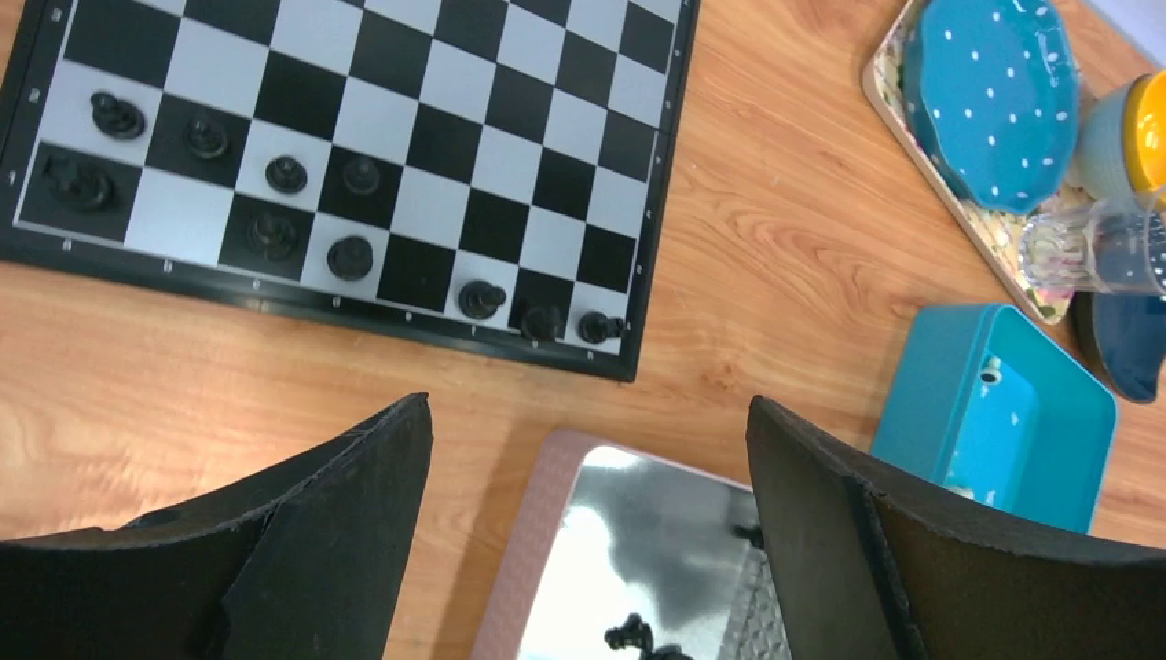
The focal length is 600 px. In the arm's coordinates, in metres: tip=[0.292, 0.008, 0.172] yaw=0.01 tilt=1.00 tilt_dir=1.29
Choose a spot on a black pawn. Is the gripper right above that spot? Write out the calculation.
Black pawn: at (349, 253)
Going straight down, the gripper lands at: (452, 384)
Offset right in the image ≈ -0.051 m
Offset up in the image ≈ 0.057 m
Image right, in the arm's axes = (cos(yaw), sin(yaw)) = (cos(0.01), sin(0.01)) = (1.000, 0.010)
Image up, in the arm's axes = (-sin(yaw), cos(yaw)) = (-0.010, 1.000)
Move = offset right × image right + offset up × image up = -0.051 × (1.000, 0.010) + 0.057 × (-0.010, 1.000) = (-0.052, 0.056) m
New position = tip + move = (0.292, 0.008) + (-0.052, 0.056) = (0.240, 0.064) m
Distance to move = √((-0.052)² + 0.056²) = 0.076 m
Lined up (within 0.02 m)? 0.076 ≥ 0.02, so no
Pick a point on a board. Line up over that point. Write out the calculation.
Board: at (495, 103)
Going straight down, the gripper lands at: (452, 384)
Offset right in the image ≈ 0.013 m
Offset up in the image ≈ 0.138 m
Image right, in the arm's axes = (cos(yaw), sin(yaw)) = (cos(0.01), sin(0.01)) = (1.000, 0.010)
Image up, in the arm's axes = (-sin(yaw), cos(yaw)) = (-0.010, 1.000)
Move = offset right × image right + offset up × image up = 0.013 × (1.000, 0.010) + 0.138 × (-0.010, 1.000) = (0.012, 0.138) m
New position = tip + move = (0.292, 0.008) + (0.012, 0.138) = (0.304, 0.146) m
Distance to move = √(0.012² + 0.138²) = 0.139 m
Already lined up (within 0.02 m)? 0.139 ≥ 0.02, so no
